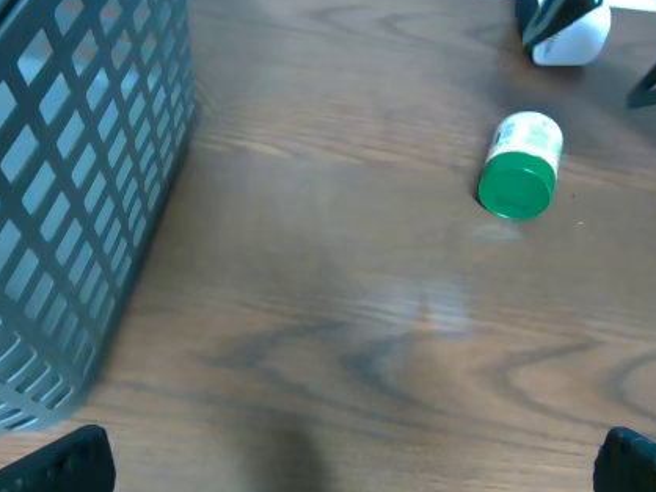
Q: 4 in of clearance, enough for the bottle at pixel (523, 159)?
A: Yes.
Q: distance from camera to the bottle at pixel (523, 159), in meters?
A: The bottle at pixel (523, 159) sits about 0.450 m away.
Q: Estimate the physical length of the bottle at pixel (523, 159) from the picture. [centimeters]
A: 10.3 cm.
